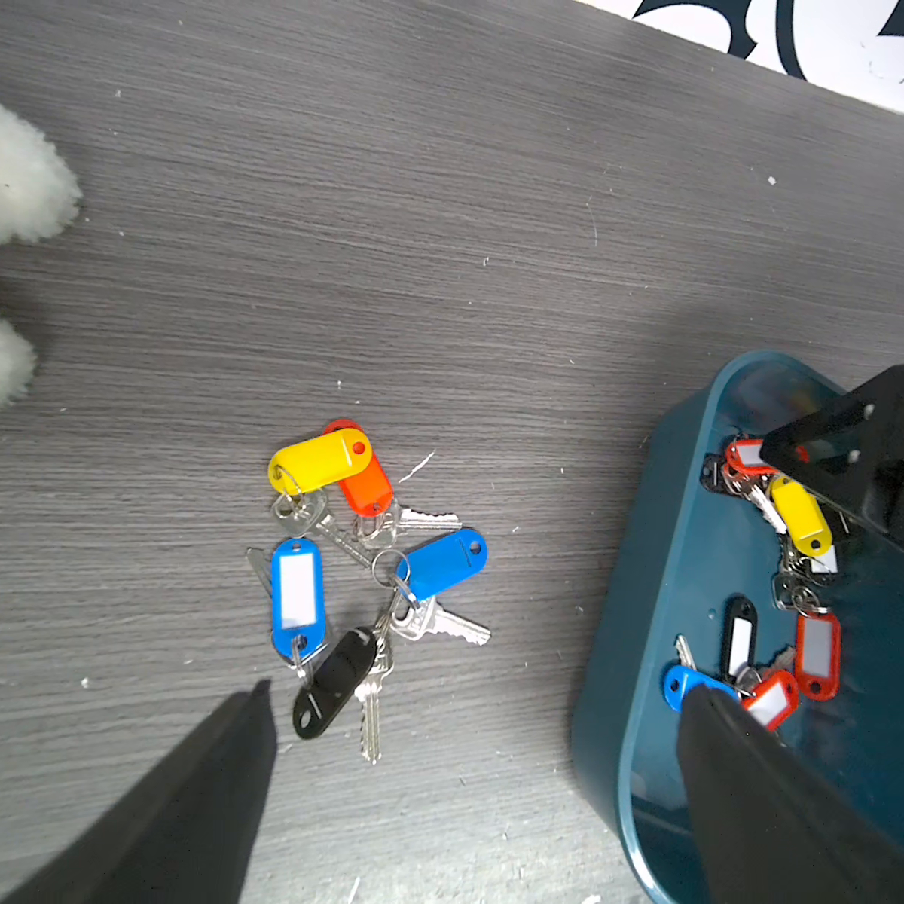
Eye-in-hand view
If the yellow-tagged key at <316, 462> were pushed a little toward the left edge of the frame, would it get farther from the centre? yes
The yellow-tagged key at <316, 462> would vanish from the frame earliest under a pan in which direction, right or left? right
